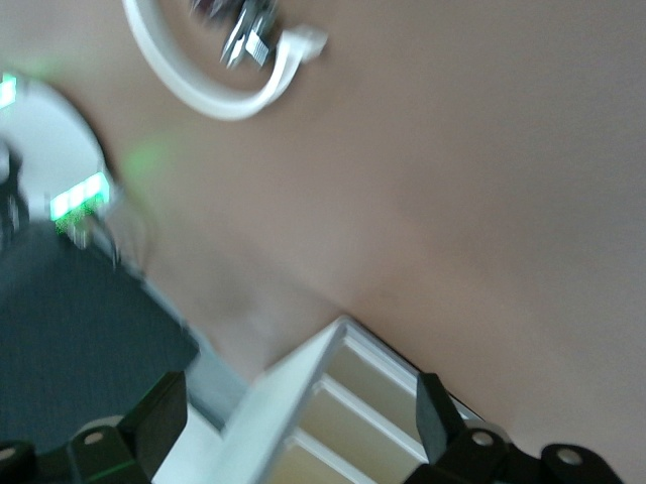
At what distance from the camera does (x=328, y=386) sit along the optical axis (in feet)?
1.48

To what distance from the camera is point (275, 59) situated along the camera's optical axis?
1.047 ft

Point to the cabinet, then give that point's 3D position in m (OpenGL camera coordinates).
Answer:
(274, 413), at (-0.061, -0.196, -0.454)

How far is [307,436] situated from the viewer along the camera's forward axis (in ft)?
1.35

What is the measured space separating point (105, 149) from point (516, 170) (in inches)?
19.85

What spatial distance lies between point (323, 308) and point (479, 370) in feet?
0.68

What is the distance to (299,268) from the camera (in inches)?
19.40

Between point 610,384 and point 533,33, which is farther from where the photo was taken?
point 610,384

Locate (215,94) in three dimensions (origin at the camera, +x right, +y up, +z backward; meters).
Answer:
(-0.103, 0.141, -0.361)

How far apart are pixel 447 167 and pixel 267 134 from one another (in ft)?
0.56

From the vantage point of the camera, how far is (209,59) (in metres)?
0.35

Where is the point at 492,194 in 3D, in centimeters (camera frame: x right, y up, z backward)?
(13.0, 4.1, -30.7)

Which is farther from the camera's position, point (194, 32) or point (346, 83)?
point (194, 32)

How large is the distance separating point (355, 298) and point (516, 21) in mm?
326

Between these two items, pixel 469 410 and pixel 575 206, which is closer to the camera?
pixel 575 206

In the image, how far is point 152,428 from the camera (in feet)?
0.40

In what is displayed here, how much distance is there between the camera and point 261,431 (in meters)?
0.45

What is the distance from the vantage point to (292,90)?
1.088 feet

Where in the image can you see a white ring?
(193, 82)
